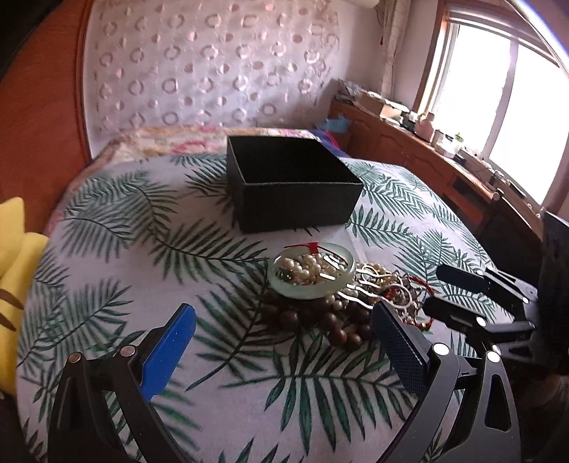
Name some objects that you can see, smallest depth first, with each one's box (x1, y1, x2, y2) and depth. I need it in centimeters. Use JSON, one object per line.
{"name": "black box", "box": [227, 136, 363, 233], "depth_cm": 17.9}
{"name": "floral blanket", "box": [17, 129, 506, 463], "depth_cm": 19.6}
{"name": "wooden desk", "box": [330, 100, 542, 237], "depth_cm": 156.4}

